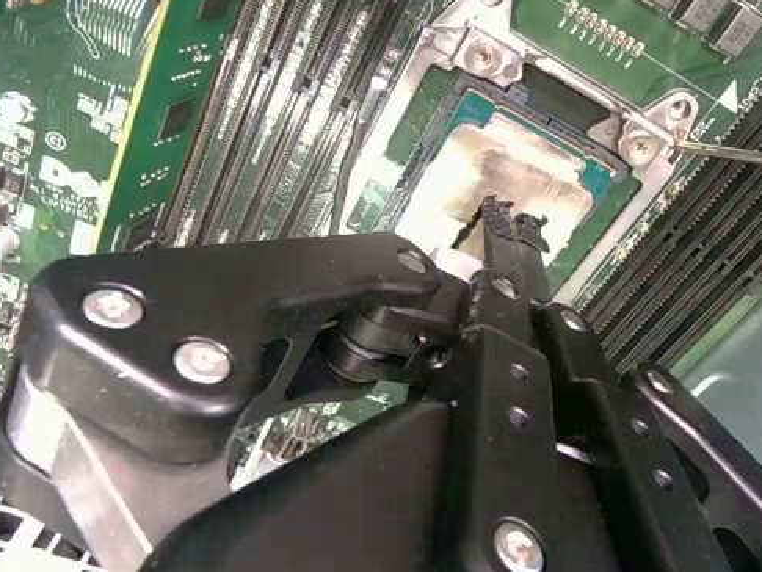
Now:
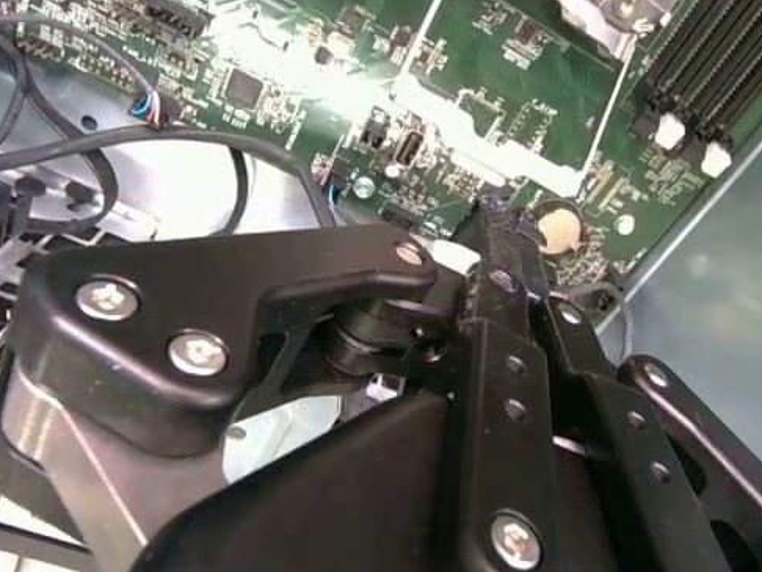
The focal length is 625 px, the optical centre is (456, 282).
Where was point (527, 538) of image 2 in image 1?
on the gripper
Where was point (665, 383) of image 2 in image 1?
on the gripper
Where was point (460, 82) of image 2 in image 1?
hidden
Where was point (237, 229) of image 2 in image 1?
hidden
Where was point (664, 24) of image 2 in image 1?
hidden
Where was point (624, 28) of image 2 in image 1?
hidden
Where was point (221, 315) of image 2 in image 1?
on the gripper
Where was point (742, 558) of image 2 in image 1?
on the gripper
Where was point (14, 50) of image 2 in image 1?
out of view
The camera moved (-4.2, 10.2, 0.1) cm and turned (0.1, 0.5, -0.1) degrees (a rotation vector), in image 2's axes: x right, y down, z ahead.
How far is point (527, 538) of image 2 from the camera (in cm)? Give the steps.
In image 1: it moves with the camera, so can't triangulate
Estimated depth ~ 6.4 cm
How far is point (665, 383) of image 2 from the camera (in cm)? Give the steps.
In image 1: it moves with the camera, so can't triangulate
Estimated depth ~ 11.8 cm
